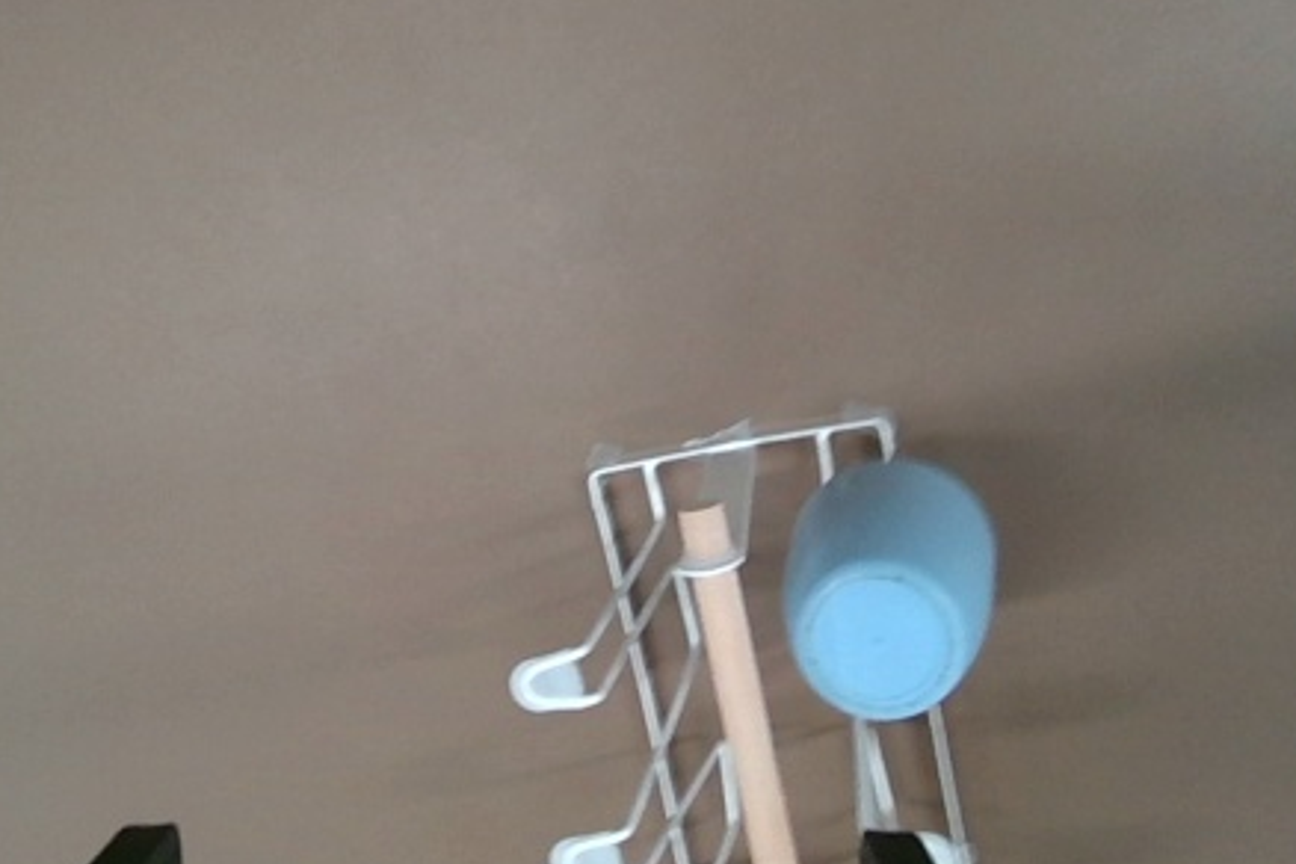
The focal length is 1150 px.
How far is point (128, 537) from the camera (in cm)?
57.3
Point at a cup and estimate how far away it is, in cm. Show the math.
Position in the image: (892, 587)
Edges: (782, 590), (995, 590)
Apparent size = 995 - 782 = 213 px
Actual size ≈ 7.0 cm
Distance = focal length * actual size / apparent size = 1150 * 7.0 / 213 = 37.8 cm
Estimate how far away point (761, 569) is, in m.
0.52
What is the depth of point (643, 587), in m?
0.53
